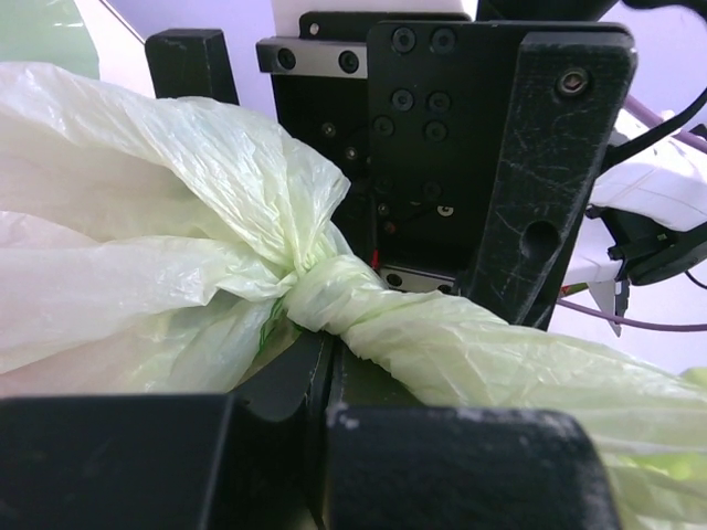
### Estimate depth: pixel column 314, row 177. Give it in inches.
Roughly 5.1 in from the viewpoint.

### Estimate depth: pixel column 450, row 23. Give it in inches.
Roughly 4.0 in from the viewpoint.

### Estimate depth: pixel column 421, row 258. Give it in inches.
Roughly 6.0 in from the viewpoint.

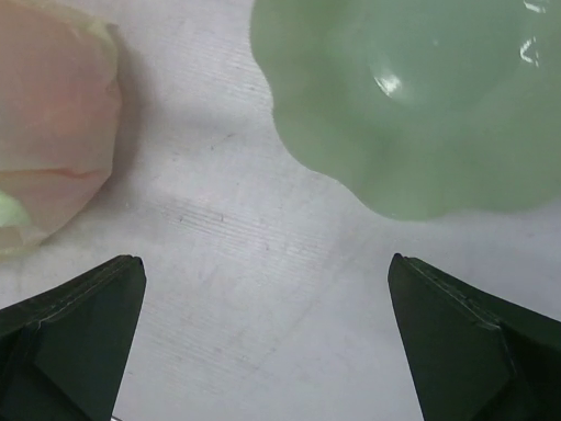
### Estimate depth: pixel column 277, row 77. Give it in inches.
Roughly 10.9 in from the viewpoint.

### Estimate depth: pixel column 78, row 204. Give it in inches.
Roughly 13.9 in from the viewpoint.

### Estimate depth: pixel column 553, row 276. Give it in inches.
Roughly 12.0 in from the viewpoint.

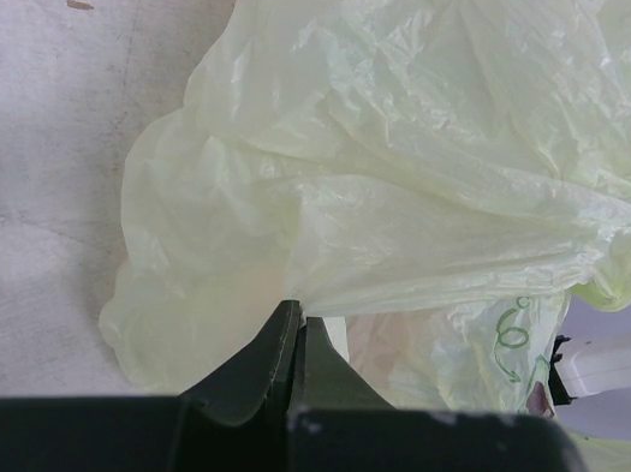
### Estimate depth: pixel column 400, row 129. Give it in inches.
Roughly 6.9 in from the viewpoint.

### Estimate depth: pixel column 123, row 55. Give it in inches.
Roughly 9.7 in from the viewpoint.

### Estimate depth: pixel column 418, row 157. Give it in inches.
Roughly 6.7 in from the viewpoint.

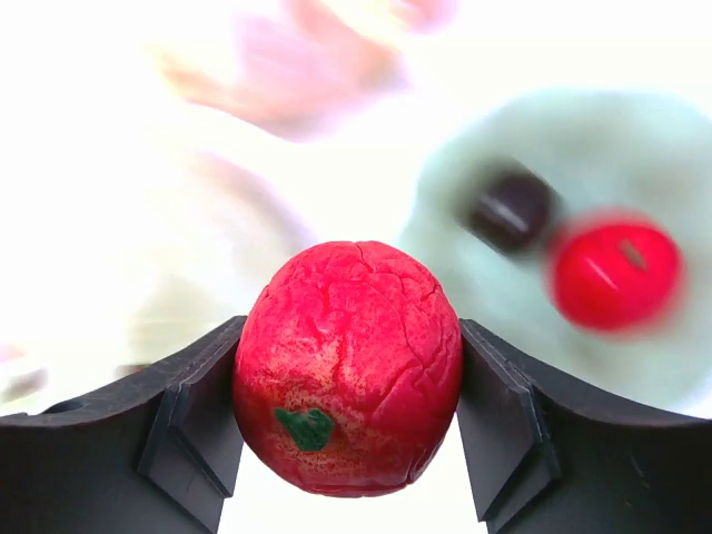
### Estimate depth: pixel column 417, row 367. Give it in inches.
Roughly 3.9 in from the viewpoint.

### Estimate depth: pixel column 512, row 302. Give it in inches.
Roughly 13.6 in from the viewpoint.

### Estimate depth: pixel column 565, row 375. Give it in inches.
Roughly 3.6 in from the viewpoint.

